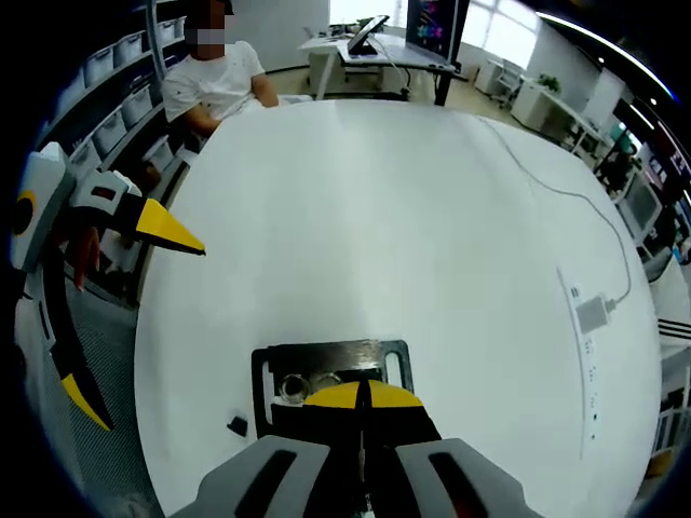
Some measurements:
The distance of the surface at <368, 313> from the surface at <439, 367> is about 8 cm.
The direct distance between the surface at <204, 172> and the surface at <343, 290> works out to 31 cm.
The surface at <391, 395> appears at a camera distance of 9 cm.
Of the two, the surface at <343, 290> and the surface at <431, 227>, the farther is the surface at <431, 227>.
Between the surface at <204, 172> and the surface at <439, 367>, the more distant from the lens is the surface at <204, 172>.
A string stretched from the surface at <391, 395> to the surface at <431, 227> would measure 21 cm.
